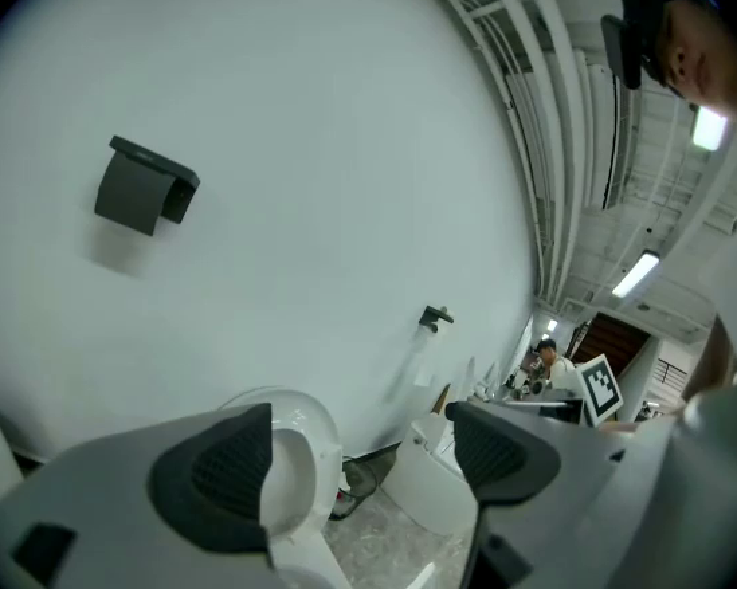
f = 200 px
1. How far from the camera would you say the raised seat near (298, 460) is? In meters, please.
I'd estimate 0.323 meters.
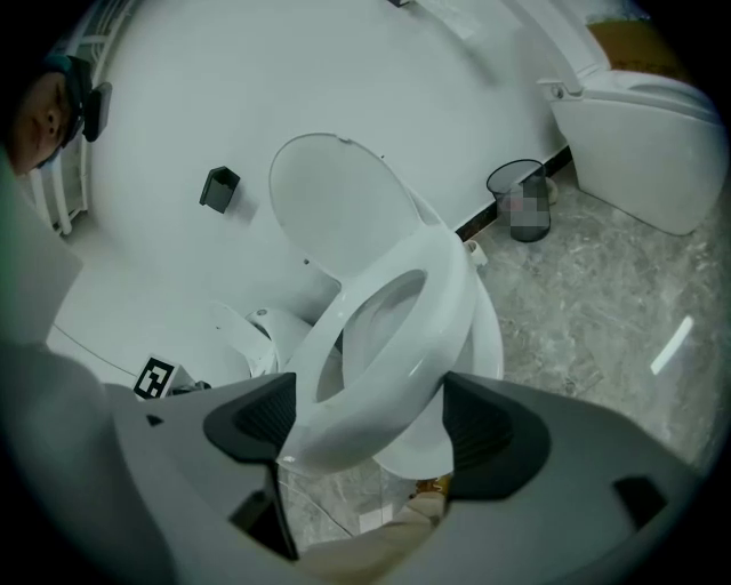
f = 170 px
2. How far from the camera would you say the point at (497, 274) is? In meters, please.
I'd estimate 0.598 meters.
